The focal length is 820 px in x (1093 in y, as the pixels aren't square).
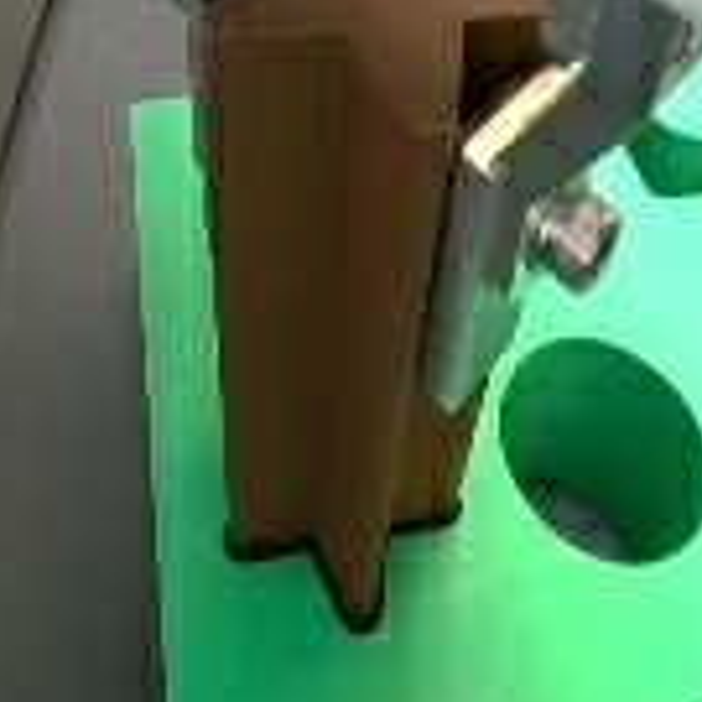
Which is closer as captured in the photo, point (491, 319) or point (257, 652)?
point (491, 319)

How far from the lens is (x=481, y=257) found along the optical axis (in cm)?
12.8

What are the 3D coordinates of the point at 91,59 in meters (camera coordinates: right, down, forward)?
(-0.115, -0.097, 0.357)

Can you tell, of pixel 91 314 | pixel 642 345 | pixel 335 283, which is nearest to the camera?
pixel 335 283

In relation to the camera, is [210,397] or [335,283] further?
[210,397]

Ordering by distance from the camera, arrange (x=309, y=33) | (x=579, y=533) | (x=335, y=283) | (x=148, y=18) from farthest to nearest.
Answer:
(x=148, y=18) → (x=579, y=533) → (x=335, y=283) → (x=309, y=33)

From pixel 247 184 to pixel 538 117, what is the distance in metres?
0.051

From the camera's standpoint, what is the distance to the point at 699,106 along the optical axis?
0.287 meters

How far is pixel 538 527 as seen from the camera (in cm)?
19.7

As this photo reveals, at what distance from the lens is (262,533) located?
0.179 meters

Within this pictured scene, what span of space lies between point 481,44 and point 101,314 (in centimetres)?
18.8

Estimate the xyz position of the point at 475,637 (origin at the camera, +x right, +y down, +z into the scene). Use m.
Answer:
(0.027, 0.048, 0.181)

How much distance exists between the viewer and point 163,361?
0.694 ft

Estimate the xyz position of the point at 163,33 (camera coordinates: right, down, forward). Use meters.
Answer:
(-0.086, -0.109, 0.371)

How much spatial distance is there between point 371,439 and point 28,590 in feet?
0.425

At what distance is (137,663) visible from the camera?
0.222 meters

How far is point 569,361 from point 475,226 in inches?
4.52

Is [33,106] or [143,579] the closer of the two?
[143,579]

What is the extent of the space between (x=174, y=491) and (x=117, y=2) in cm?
25.0

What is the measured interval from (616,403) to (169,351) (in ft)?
0.410

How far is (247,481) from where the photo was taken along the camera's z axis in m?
0.172

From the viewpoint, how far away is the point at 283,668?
0.173 meters

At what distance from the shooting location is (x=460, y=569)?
18.9 centimetres
